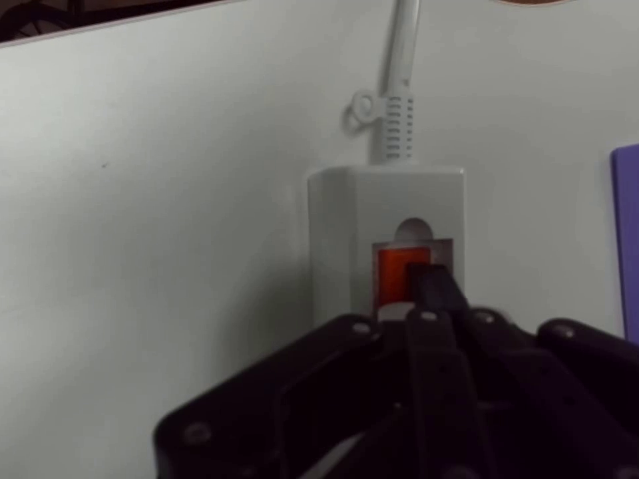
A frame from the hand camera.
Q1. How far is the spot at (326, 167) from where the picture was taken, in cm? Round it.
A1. 20 cm

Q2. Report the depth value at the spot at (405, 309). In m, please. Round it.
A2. 0.16 m

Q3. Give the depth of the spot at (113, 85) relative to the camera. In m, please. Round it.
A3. 0.17 m

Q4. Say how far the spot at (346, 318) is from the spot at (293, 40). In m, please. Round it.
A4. 0.12 m

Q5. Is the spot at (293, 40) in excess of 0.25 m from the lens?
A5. No

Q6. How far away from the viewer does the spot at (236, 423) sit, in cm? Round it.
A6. 9 cm

